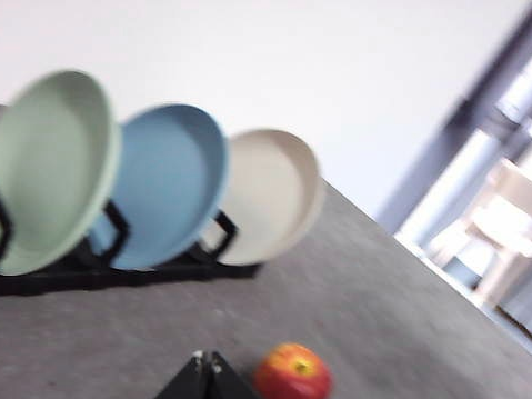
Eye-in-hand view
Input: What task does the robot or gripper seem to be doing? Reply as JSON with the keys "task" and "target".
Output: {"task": "reaching for or moving a piece of fruit on the table", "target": "red and yellow apple"}
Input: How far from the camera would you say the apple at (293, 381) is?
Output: Roughly 46 cm
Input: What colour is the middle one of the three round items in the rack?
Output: Blue
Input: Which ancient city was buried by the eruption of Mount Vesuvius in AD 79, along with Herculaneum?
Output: Pompeii
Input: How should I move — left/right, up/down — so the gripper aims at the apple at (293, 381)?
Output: 8 cm right, 19 cm down
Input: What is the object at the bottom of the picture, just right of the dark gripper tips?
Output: An apple
